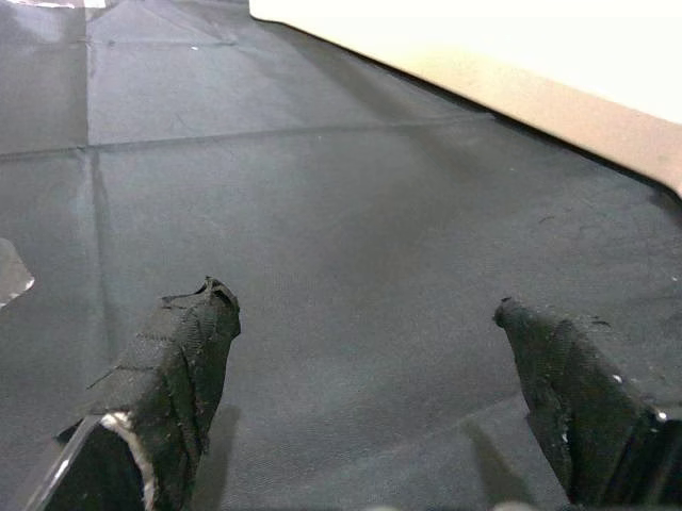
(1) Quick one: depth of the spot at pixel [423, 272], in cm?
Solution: 19.0 centimetres
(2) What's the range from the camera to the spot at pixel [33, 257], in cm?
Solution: 16.6 centimetres
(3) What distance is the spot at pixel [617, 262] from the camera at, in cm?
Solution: 20.7 centimetres
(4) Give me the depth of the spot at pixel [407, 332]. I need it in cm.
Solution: 16.7 centimetres
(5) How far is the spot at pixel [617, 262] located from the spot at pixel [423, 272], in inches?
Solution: 3.9 inches
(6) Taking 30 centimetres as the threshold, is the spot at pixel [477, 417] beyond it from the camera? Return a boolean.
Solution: false
